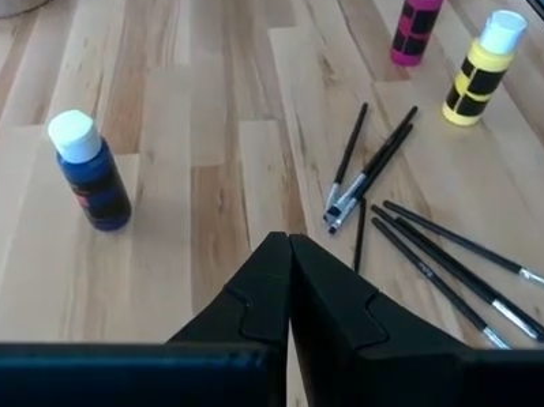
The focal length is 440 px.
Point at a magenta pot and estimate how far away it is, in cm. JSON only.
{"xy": [419, 11], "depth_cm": 40.2}
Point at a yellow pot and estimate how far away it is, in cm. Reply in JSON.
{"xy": [483, 68], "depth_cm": 34.9}
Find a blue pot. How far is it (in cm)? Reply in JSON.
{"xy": [92, 170], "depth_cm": 28.1}
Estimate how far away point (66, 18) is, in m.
0.51
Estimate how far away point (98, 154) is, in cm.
27.9
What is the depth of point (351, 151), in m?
0.38
